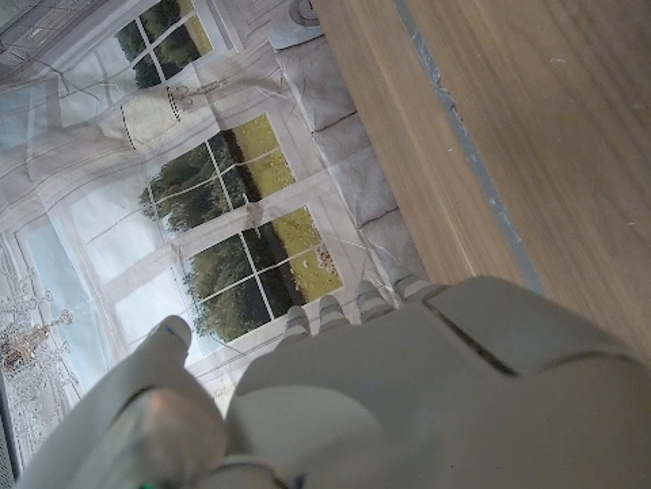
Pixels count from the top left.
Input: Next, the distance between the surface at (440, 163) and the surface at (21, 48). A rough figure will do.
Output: roughly 1.00 m
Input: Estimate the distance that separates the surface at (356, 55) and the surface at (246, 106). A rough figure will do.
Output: roughly 0.23 m
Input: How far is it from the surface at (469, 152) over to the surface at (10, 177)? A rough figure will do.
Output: roughly 0.81 m
